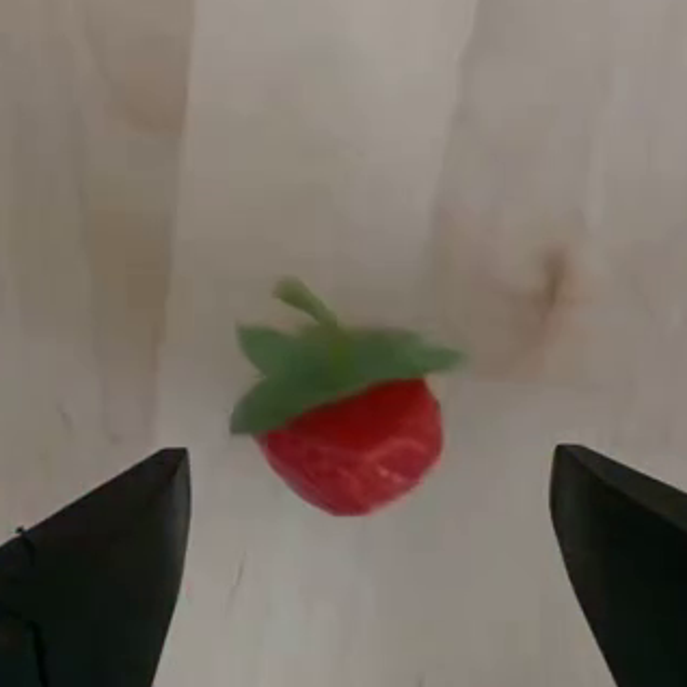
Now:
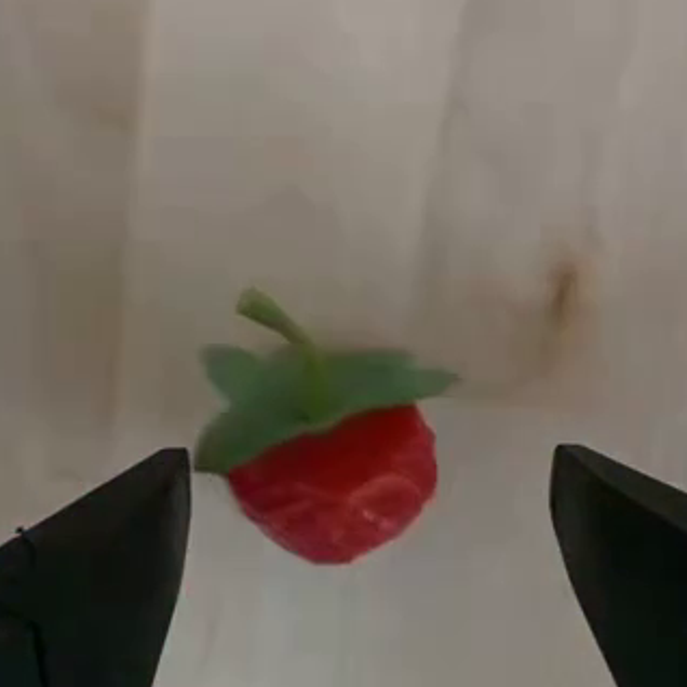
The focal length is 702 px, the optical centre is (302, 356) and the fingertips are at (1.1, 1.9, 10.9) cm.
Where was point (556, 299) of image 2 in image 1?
[549, 287]
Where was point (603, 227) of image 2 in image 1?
[592, 222]
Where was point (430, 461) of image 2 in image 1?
[436, 427]
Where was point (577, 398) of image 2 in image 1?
[567, 378]
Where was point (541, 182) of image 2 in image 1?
[537, 181]
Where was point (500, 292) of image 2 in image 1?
[499, 279]
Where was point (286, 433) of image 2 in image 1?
[311, 400]
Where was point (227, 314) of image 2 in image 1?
[264, 296]
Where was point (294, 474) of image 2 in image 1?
[318, 436]
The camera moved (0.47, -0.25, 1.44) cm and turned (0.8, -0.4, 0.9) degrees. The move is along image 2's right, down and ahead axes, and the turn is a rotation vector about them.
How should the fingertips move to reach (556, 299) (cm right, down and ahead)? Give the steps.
In image 1: (549, 287)
Lens distortion: small
Without the rotation = (549, 287) rotated by (-0.8, 0.4, -0.9) degrees = (553, 293)
Disparity in y = 293 − 299 = -6 px, too small to triangulate
Depth ≈ 11.7 cm
Right of the camera = (x − centre x) × depth ÷ focal length = (556 − 302) × 11.7 ÷ 702 = 4.2 cm
Down from the camera = (y − centre y) × depth ÷ focal length = (299 − 356) × 11.7 ÷ 702 = -0.9 cm
Offset = (right, down, depth) − fingertips = (4.2, -0.9, 11.7) − (1.1, 1.9, 10.9) = (3.1, -2.8, 0.8) cm
If I closed now, would that point be between the fingertips? no
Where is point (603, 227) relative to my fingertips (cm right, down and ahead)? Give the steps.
In image 1: (592, 222)
Lens distortion: small
Without the rotation = (592, 222) rotated by (-0.8, 0.4, -0.9) degrees = (595, 227)
Disparity in x = 595 − 603 = -8 px, too small to triangulate
Depth ≈ 11.4 cm
Right of the camera = (x − centre x) × depth ÷ focal length = (603 − 302) × 11.4 ÷ 702 = 4.9 cm
Down from the camera = (y − centre y) × depth ÷ focal length = (227 − 356) × 11.4 ÷ 702 = -2.1 cm
Offset = (right, down, depth) − fingertips = (4.9, -2.1, 11.4) − (1.1, 1.9, 10.9) = (3.8, -4.0, 0.5) cm
If I closed now, would that point be between the fingertips? no
